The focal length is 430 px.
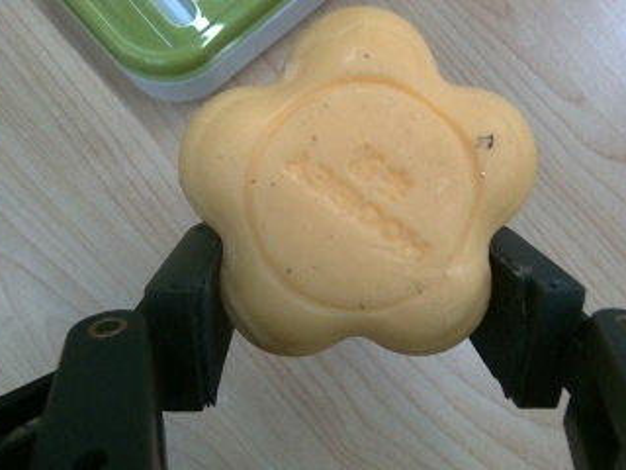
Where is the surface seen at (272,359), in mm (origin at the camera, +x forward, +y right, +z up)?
(165, -15, -48)

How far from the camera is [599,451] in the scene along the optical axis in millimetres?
60

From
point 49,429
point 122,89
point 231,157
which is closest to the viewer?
point 49,429

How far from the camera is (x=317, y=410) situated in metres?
0.164

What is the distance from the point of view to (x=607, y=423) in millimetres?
61

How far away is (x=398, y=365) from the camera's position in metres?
0.168

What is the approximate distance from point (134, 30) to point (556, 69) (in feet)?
0.550

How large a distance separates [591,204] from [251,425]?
16.5 centimetres

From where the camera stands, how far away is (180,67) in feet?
0.422

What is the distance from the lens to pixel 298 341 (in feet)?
0.243

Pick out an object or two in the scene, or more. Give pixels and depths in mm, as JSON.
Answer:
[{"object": "flower-shaped orange soap bar", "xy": [358, 181], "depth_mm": 68}]

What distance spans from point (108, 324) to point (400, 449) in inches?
5.42

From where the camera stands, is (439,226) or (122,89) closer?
(439,226)

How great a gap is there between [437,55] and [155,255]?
0.140m

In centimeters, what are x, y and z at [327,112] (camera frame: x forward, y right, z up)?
(6.7, 0.2, 1.9)

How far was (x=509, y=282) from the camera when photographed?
2.90 inches

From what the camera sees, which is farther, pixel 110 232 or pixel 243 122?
pixel 110 232

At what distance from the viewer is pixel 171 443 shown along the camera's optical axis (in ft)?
0.527
